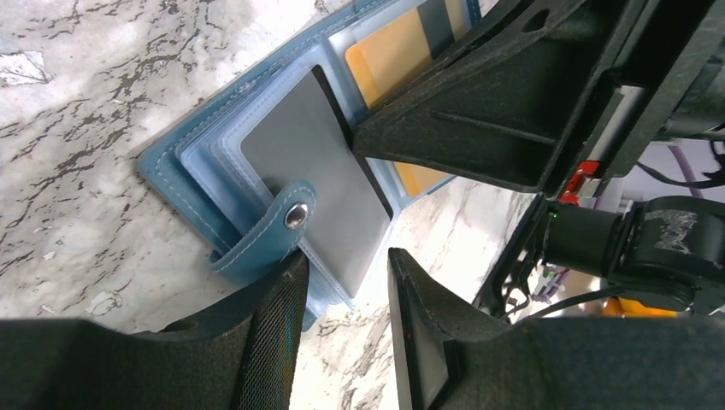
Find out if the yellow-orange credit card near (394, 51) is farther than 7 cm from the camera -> yep
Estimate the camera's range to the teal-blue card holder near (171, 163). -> around 11.5 cm
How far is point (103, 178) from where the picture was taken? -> around 10.7 cm
